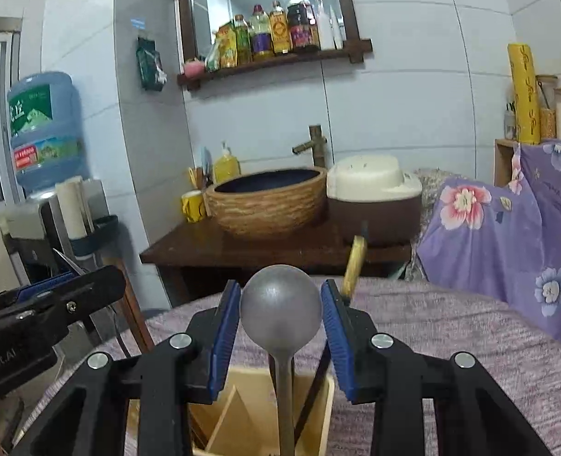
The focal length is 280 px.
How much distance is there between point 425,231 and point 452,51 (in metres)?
0.760

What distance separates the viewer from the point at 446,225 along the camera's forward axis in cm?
58.5

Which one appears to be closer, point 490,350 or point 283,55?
point 490,350

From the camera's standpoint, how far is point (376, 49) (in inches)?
33.43

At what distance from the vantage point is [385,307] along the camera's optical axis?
16.74 inches

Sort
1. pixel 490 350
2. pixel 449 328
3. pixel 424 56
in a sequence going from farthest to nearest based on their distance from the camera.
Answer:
pixel 424 56 → pixel 449 328 → pixel 490 350

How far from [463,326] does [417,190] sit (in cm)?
33.9

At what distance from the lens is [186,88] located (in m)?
1.055

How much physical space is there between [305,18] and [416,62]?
44.0 cm

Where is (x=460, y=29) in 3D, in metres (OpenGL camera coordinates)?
(0.702, 0.760, -0.724)

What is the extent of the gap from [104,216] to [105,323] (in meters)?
0.374

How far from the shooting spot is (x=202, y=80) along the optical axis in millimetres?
969

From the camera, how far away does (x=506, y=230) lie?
1.704 ft

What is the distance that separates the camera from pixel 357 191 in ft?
1.920

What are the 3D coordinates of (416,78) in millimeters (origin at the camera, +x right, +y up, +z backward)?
(505, 551, -856)

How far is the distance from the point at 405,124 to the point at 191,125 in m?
0.865

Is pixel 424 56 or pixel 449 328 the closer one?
pixel 449 328

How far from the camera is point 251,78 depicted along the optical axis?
3.247ft

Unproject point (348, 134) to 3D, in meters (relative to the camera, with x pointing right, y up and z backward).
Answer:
(0.256, 0.347, -0.997)

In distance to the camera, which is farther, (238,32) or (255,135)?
(255,135)

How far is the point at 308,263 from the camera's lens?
68.7 cm

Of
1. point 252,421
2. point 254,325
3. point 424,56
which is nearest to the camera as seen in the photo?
point 254,325

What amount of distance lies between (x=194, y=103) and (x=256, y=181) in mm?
457
